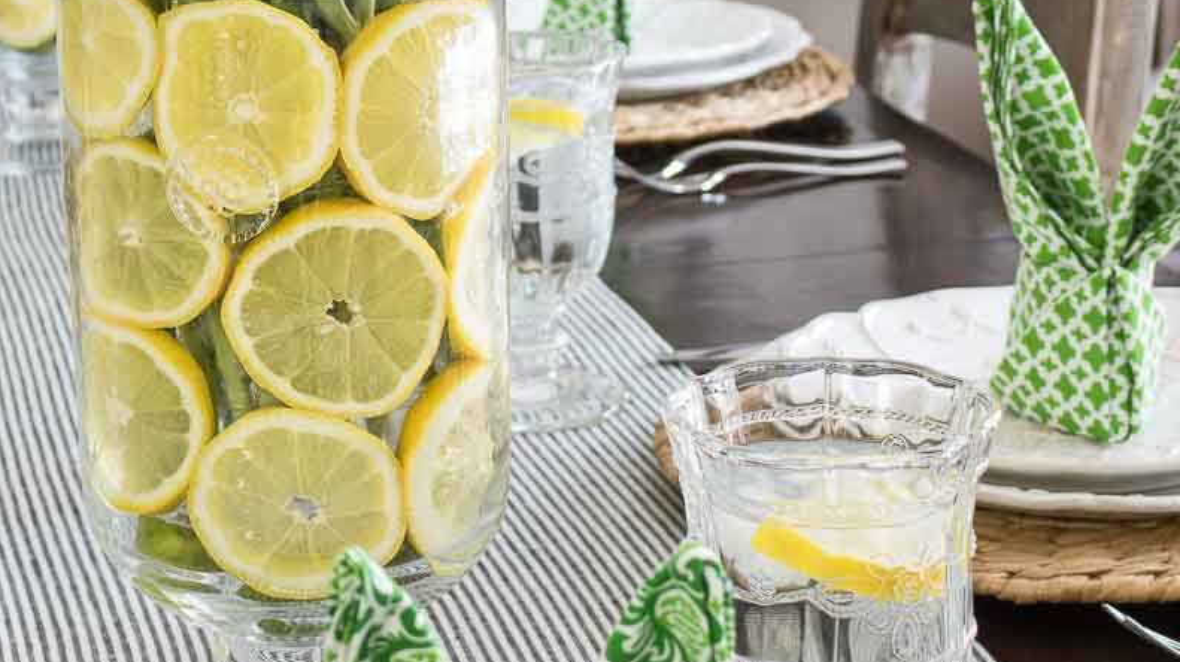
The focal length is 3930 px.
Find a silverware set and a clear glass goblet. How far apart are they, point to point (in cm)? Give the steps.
Silverware set: pixel (763, 167), depth ≈ 184.1 cm
Clear glass goblet: pixel (837, 650), depth ≈ 123.9 cm
Offset in the image plane ≈ 12.7 cm
Depth offset = 184.1 - 123.9 = 60.2 cm
Straight-line distance = sqrt(offset in the image plane^2 + depth offset^2) = sqrt(12.7^2 + 60.2^2) = 61.5 cm
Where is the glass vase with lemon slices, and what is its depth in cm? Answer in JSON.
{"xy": [279, 304], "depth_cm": 129.2}
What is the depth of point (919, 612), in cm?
124.0
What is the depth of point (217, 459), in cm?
130.3
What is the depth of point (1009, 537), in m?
1.412
